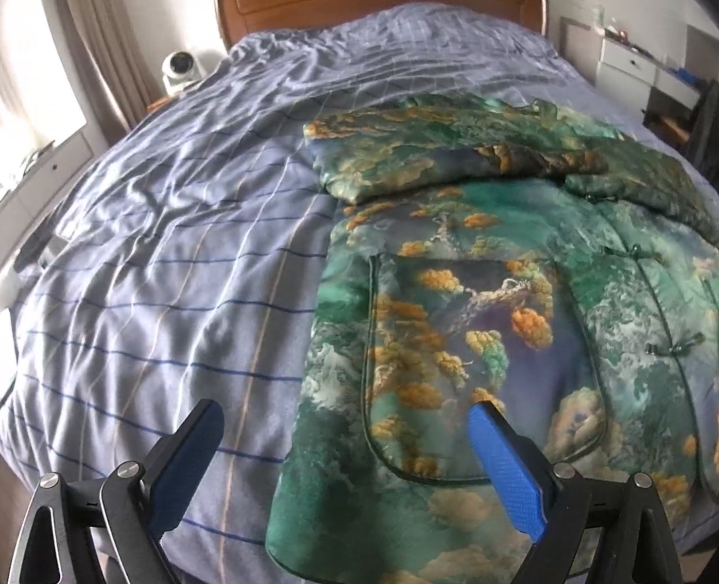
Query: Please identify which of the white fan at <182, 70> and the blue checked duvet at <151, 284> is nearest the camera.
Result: Closer: the blue checked duvet
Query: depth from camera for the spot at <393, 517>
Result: Somewhere near 11.2 cm.
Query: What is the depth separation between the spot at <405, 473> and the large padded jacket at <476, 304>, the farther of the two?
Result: Roughly 5.4 cm.
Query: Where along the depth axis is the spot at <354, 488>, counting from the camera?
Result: It's roughly 11.8 cm from the lens.
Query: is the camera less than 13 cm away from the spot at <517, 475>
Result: yes
